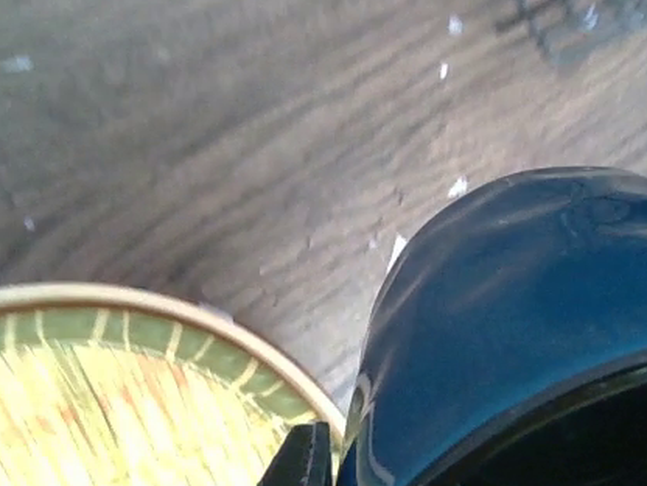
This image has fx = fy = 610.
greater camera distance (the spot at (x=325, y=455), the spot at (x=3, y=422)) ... spot at (x=3, y=422)
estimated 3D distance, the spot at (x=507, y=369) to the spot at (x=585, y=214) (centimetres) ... 4
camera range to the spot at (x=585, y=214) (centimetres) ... 9
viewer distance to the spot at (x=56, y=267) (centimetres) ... 23
